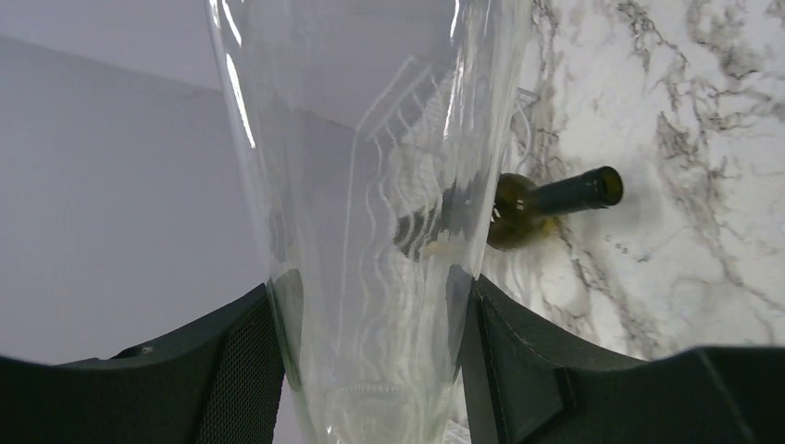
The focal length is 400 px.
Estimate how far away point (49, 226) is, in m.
0.573
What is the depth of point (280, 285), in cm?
12.2
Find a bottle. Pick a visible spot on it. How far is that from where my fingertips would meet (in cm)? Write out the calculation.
Where the fingertips would meet: at (376, 277), depth ≈ 14.9 cm
Bottle: at (527, 203), depth ≈ 34.2 cm
Ahead = object depth - fingertip depth = 34.2 - 14.9 = 19.3 cm
Right of the fingertips ≈ 11.9 cm
Down from the fingertips ≈ -3.8 cm
Total distance = √(ahead² + right² + down²) = √(19.3² + 11.9² + (-3.8)²) = 23.0 cm
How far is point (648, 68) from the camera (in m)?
0.314
